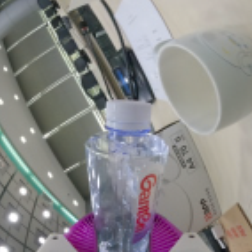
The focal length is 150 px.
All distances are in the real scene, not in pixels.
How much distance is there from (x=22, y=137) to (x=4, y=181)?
1.682 m

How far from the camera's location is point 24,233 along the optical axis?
162.4 cm

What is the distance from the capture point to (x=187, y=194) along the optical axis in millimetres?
346

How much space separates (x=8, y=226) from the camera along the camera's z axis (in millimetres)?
1405

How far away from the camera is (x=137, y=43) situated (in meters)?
0.368

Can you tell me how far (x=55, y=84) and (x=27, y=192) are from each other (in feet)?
11.758

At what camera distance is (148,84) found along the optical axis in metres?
0.464

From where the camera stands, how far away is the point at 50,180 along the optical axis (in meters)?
3.679

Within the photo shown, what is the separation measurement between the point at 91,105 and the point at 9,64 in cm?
379.3

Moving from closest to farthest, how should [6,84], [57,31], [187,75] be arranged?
[187,75] < [6,84] < [57,31]

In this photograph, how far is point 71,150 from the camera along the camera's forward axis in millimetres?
5030

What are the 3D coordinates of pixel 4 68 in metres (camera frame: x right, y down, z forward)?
(-4.070, -2.227, 3.729)

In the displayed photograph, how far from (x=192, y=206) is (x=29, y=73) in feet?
19.477

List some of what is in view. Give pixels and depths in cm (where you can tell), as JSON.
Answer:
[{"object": "slatted structure", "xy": [57, 61], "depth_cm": 466.5}, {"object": "white cup", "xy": [212, 79], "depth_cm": 7.9}, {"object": "clear plastic water bottle", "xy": [128, 203]}]

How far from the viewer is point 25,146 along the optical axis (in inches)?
132.61

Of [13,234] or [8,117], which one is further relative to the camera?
[8,117]

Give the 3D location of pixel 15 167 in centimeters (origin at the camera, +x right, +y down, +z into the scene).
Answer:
(-233.0, 76.7, 254.4)

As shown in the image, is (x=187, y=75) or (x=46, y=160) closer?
(x=187, y=75)
